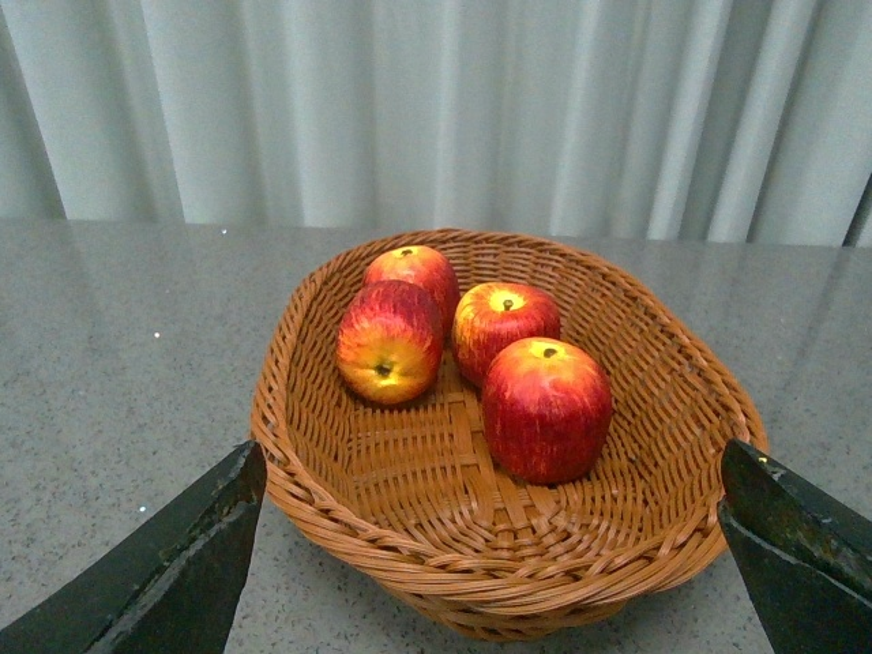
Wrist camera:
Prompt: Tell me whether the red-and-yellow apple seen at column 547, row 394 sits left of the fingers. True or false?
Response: False

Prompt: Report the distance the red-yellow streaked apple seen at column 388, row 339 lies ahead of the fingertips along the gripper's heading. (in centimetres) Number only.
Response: 19.0

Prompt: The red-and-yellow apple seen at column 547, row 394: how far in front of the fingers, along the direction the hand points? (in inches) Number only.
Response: 5.2

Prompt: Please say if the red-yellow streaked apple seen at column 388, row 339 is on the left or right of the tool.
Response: left

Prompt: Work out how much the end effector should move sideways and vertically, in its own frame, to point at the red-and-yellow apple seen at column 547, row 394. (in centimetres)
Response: right 4.5, then down 8.5

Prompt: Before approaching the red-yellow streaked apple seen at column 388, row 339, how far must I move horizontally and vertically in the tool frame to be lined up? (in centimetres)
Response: left 3.5, then down 8.8

